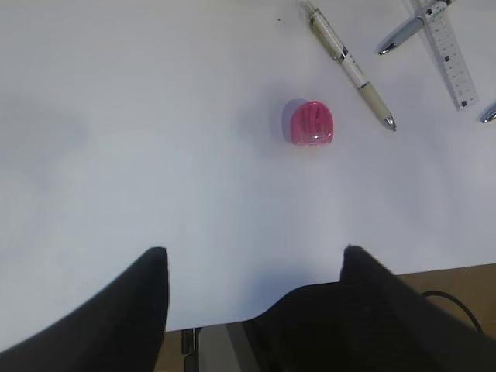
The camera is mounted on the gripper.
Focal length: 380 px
**From fingertips to the ruler at x=449, y=53, what's the distance (cm)? Round it.**
~37 centimeters

**how much to nudge the hand left or right for the pink sharpener at x=311, y=125
Measure in cm. Round it.**
5 centimeters right

**If we only count the gripper's forward direction, how far is the pink sharpener at x=311, y=125 from the fingertips (cm)? Round it.**
~24 centimeters

